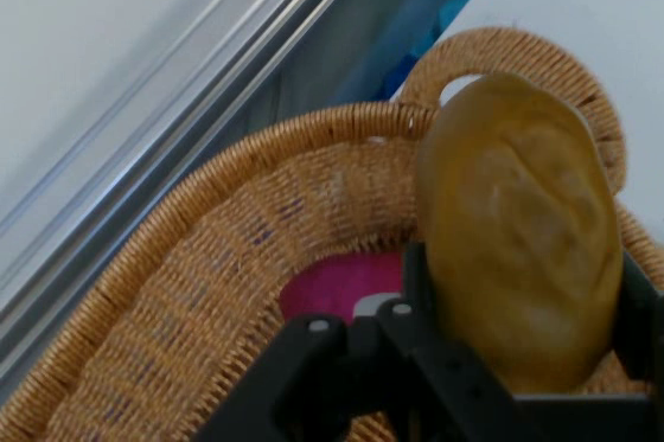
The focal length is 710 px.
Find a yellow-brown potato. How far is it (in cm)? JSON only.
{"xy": [517, 217], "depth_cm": 14.8}
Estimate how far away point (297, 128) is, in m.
0.360
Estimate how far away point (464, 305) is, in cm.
15.3
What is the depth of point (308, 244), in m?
0.382
